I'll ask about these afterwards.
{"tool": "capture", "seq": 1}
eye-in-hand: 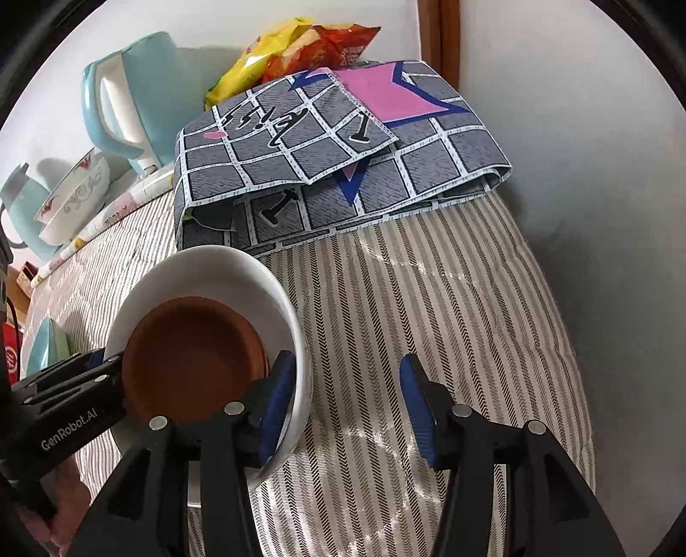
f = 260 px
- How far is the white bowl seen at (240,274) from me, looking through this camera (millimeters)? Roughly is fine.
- 119 millimetres
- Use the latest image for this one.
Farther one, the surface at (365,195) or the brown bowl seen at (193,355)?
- the surface at (365,195)
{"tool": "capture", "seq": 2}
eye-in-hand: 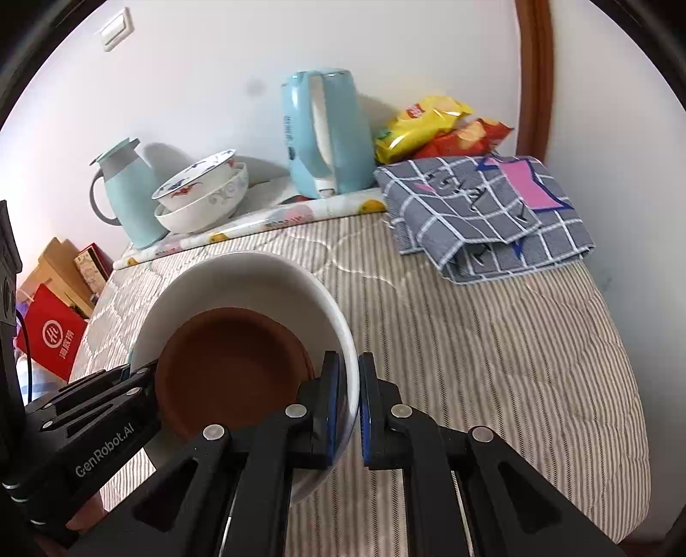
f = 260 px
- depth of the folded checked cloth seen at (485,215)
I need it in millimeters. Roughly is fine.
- 281 millimetres
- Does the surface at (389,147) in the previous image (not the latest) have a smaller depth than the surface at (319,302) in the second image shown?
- no
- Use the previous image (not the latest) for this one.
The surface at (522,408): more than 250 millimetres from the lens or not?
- no
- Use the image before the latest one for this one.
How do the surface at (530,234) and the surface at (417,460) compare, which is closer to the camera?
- the surface at (417,460)
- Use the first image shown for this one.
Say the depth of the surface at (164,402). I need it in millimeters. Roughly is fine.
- 97 millimetres
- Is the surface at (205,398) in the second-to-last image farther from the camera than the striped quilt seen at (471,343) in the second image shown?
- no
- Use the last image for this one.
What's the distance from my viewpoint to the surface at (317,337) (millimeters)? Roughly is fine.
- 123 millimetres
